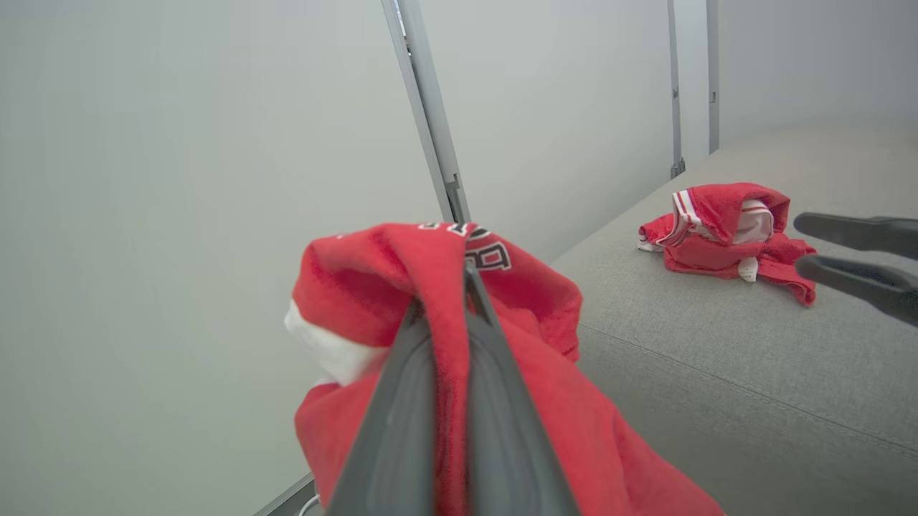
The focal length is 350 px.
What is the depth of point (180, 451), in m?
0.529
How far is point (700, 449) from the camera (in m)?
0.353
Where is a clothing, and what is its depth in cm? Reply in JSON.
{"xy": [721, 239], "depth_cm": 39.6}
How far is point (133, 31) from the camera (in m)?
0.426
